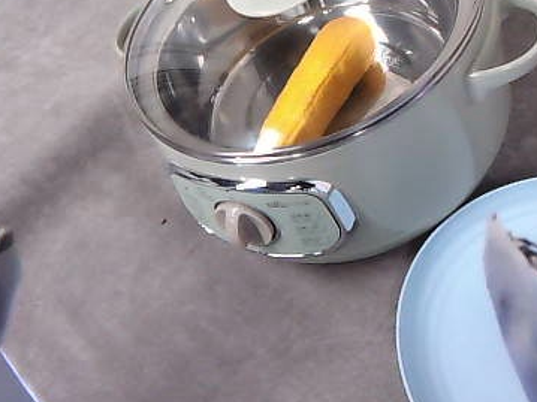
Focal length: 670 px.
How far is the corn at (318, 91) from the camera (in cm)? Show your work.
Actual size ≈ 4.0 cm
Opposite edges: (292, 73), (340, 106)
Size in the image = sqrt((340 - 292)^2 + (106 - 73)^2) = 58 px
Distance = focal length * actual size / size in the image = 670 * 4.0 / 58 = 46.2 cm
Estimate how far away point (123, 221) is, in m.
0.557
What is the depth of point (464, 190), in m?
0.424
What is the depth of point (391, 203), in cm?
39.6
